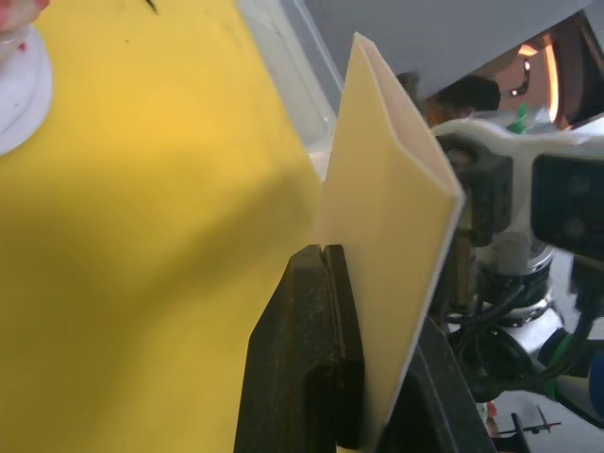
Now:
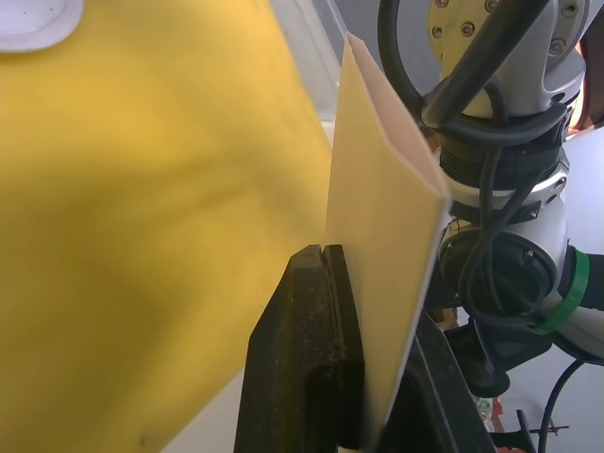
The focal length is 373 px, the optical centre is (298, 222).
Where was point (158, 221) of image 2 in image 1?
[160, 282]
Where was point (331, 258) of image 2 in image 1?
on the gripper
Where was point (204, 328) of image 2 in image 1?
[212, 386]
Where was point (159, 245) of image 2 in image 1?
[163, 308]
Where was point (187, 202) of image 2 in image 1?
[187, 258]
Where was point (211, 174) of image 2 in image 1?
[209, 224]
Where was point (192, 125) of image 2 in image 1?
[186, 178]
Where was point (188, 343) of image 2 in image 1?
[198, 403]
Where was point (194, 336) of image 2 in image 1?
[204, 395]
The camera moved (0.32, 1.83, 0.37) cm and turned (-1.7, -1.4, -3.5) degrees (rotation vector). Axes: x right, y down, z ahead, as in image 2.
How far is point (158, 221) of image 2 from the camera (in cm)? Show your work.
In image 1: (160, 282)
Lens distortion: small
With the camera's turn undone = (160, 282) rotated by (1.7, 1.4, 3.5) degrees = (168, 262)
Disparity in y = 262 - 221 = 41 px
Pixels from centre = 262 - 222 = 40 px
Depth = (focal length · move down - pixels from centre · move ahead) / disparity = (373 · 1.83 - 40 · 0.37) / 41 = (682.59 - 14.8) / 41 = 667.79 / 41 = 16.3 cm
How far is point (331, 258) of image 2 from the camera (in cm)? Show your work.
In image 1: it moves with the camera, so can't triangulate
Depth by eye ≈ 7.5 cm
